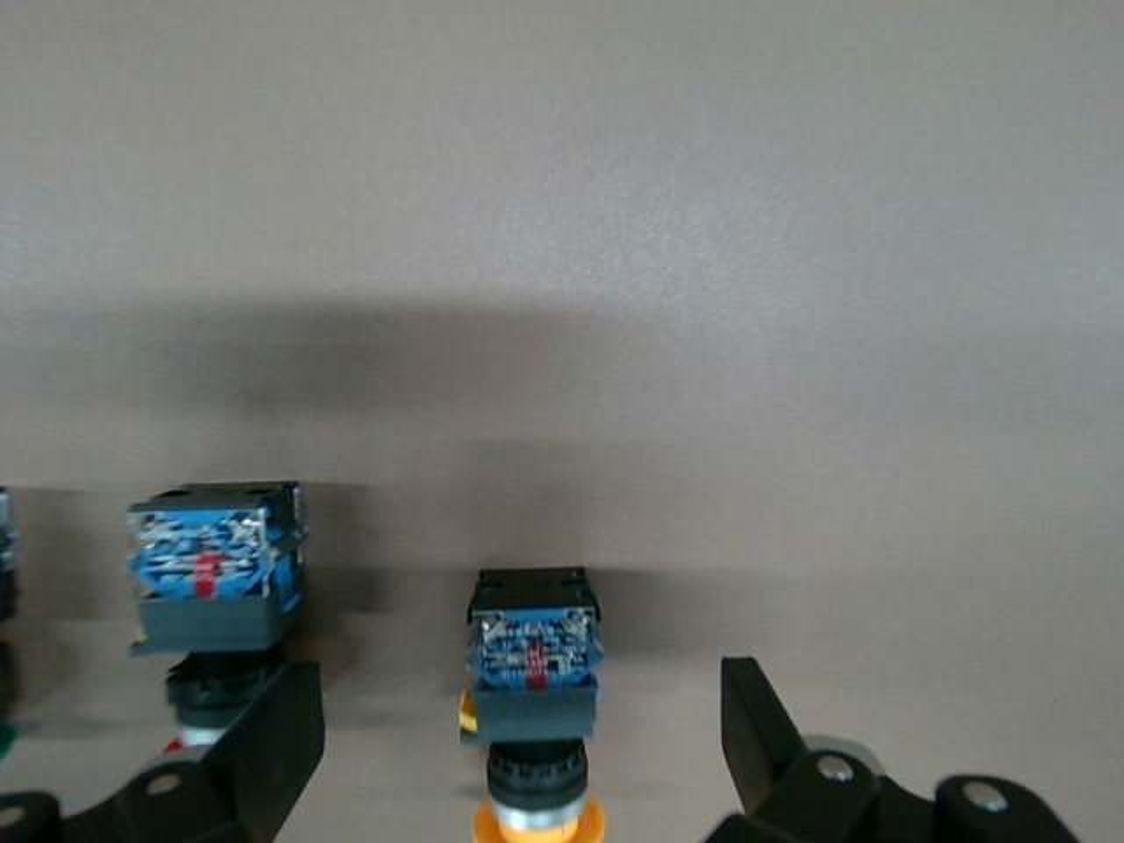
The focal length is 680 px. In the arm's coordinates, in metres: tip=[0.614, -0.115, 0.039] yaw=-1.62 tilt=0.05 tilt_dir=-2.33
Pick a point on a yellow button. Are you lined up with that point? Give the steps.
Yellow button: pixel (533, 694)
Where the gripper would land: (522, 632)
Offset right in the image ≈ 0.002 m
Offset up in the image ≈ -0.018 m
Image right, in the arm's axes = (cos(yaw), sin(yaw)) = (cos(-1.62), sin(-1.62)) = (-0.049, -0.999)
Image up, in the arm's axes = (-sin(yaw), cos(yaw)) = (0.999, -0.049)
Move = offset right × image right + offset up × image up = 0.002 × (-0.049, -0.999) + (-0.018) × (0.999, -0.049) = (-0.018, -0.001) m
New position = tip + move = (0.614, -0.115) + (-0.018, -0.001) = (0.596, -0.116) m
Length of the move = √((-0.018)² + (-0.001)²) = 0.018 m
Lined up (within 0.02 m)? 0.018 < 0.02, so yes
